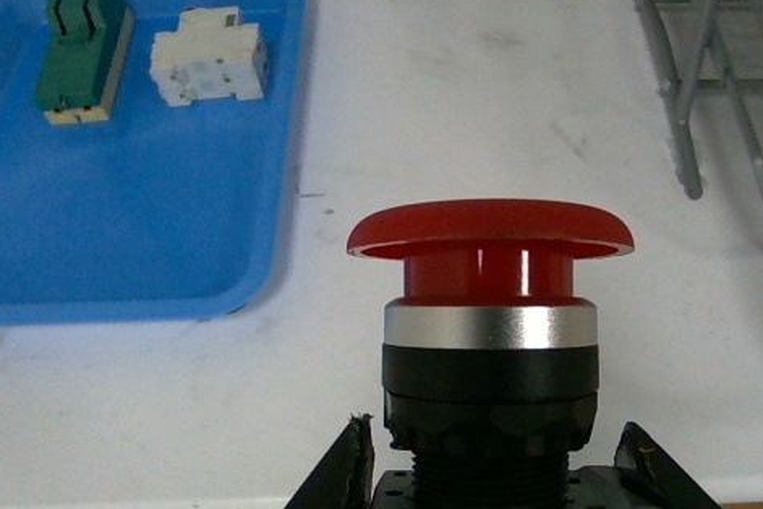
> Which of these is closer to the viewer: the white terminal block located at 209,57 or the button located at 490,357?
the button
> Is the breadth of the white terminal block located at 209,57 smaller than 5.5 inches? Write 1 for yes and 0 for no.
1
